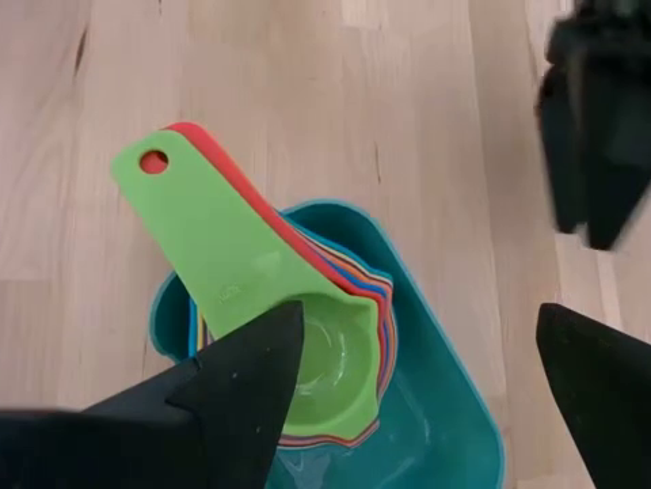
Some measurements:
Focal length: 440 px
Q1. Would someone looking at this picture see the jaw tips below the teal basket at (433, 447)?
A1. No.

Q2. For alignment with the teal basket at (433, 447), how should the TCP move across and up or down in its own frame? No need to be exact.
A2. Right by 16 millimeters / down by 122 millimeters.

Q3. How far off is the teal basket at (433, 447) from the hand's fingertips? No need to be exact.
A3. About 146 millimeters.

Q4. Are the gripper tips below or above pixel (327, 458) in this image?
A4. Above.

